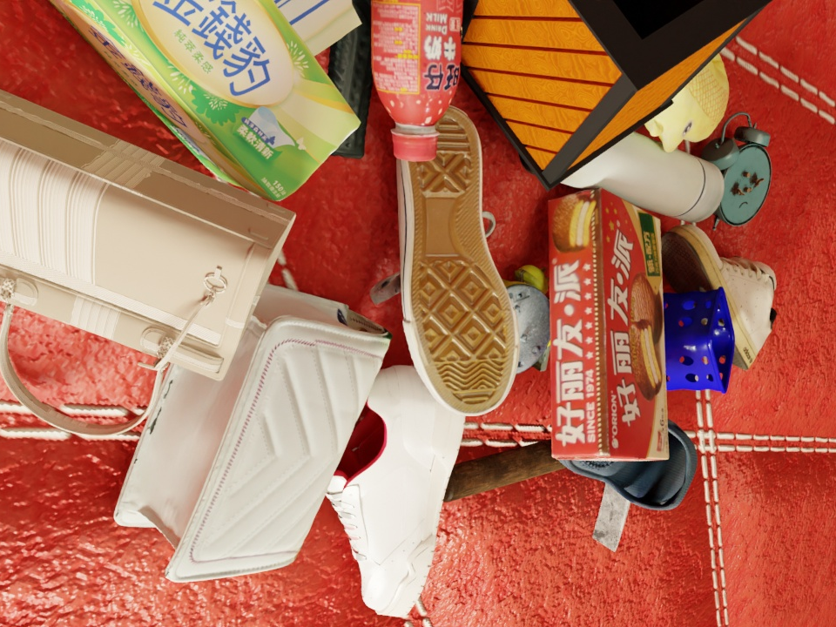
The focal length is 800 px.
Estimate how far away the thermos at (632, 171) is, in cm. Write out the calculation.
Edge pixels: (585, 163), (719, 205)
True span across the view ≈ 13.1 cm
Span in pixels = √((719 − 585)² + (205 − 163)²) = 140 px
Depth = focal length × true span / span in pixels = 800 × 13.1 / 140 = 74.9 cm
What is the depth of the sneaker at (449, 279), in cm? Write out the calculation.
Edge pixels: (437, 123), (496, 409)
True span across the view ≈ 23.2 cm
Span in pixels = √((496 − 437)² + (409 − 123)²) = 292 px
Depth = focal length × true span / span in pixels = 800 × 23.2 / 292 = 63.6 cm
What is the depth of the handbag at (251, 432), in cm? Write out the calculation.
Edge pixels: (306, 293), (182, 583)
True span across the view ≈ 22.9 cm
Span in pixels = √((306 − 182)² + (583 − 293)²) = 315 px
Depth = focal length × true span / span in pixels = 800 × 22.9 / 315 = 58.2 cm
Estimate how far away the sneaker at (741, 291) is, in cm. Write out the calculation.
Edge pixels: (664, 232), (761, 349)
True span across the view ≈ 17.0 cm
Span in pixels = √((761 − 664)² + (349 − 232)²) = 152 px
Depth = focal length × true span / span in pixels = 800 × 17.0 / 152 = 89.5 cm
